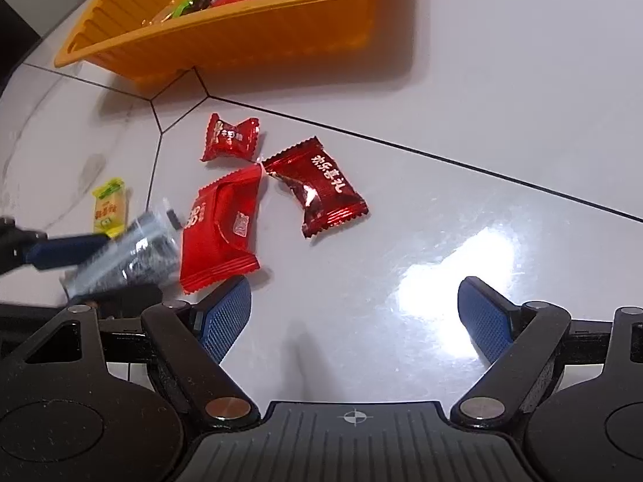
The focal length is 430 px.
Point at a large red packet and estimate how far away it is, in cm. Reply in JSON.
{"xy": [215, 237], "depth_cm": 20.6}
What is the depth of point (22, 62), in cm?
49.4
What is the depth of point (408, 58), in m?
0.257
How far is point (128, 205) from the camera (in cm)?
27.3
